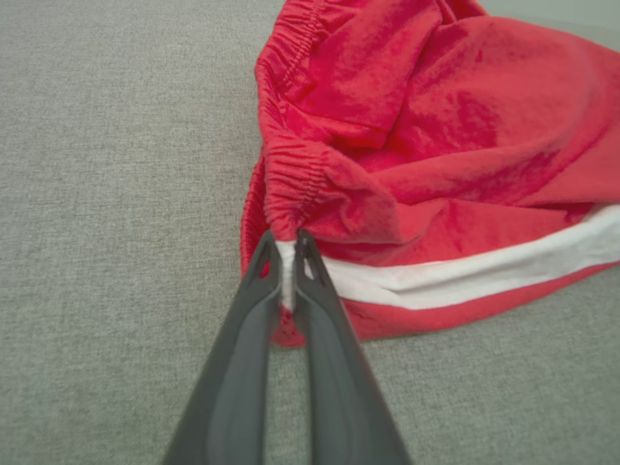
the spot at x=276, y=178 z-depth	10cm
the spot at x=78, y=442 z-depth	9cm
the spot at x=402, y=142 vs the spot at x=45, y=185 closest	the spot at x=45, y=185
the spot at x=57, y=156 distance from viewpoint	14cm
